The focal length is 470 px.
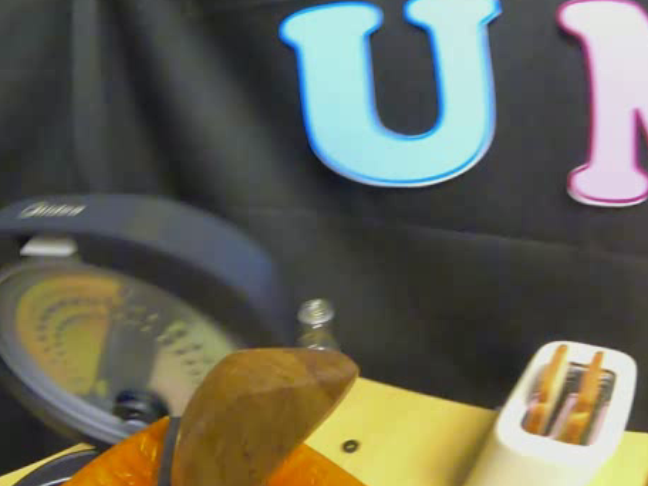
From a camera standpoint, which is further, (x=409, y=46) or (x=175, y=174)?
(x=175, y=174)

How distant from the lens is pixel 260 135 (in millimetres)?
732

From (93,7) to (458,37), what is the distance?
2.474ft

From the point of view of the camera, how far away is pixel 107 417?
0.30 m

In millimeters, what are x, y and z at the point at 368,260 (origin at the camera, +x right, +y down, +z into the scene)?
(72, 32, 720)

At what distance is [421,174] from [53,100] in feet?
2.48

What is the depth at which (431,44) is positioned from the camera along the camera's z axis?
593 millimetres

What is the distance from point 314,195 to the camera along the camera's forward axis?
0.72 m

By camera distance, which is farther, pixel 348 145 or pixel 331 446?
pixel 348 145

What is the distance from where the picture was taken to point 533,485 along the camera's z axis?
345mm

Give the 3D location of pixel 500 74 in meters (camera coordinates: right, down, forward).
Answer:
(0.265, -0.256, 0.571)

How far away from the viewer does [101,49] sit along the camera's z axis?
2.617 feet

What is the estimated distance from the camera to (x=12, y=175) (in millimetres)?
741

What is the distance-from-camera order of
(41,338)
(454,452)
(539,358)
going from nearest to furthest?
(41,338) → (539,358) → (454,452)

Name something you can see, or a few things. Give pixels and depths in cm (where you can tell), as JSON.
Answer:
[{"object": "lid", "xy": [105, 334], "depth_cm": 26.2}, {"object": "spoon", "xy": [243, 419], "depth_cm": 8.5}, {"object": "holder", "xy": [552, 455]}]

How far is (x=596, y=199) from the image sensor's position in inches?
21.93

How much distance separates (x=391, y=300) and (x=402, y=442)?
0.838ft

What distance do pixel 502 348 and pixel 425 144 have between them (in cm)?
37.5
